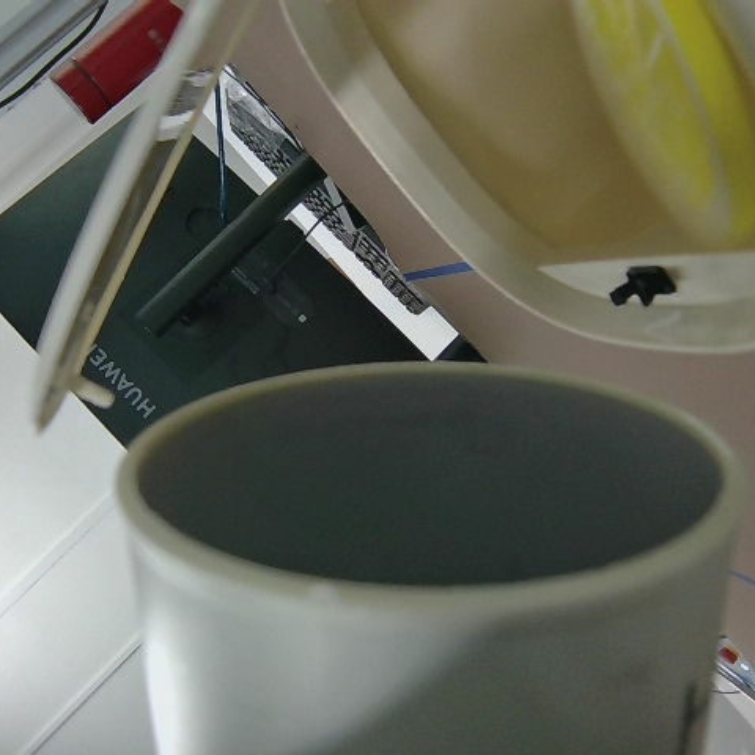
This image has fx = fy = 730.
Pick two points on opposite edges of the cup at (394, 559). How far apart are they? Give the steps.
Actual span ≈ 8.2 cm
Edge pixels: (134, 559), (729, 559)
Apparent span = 729 − 134 = 595 px
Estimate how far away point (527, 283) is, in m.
0.206
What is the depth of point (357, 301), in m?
0.844
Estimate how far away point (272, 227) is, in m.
0.788
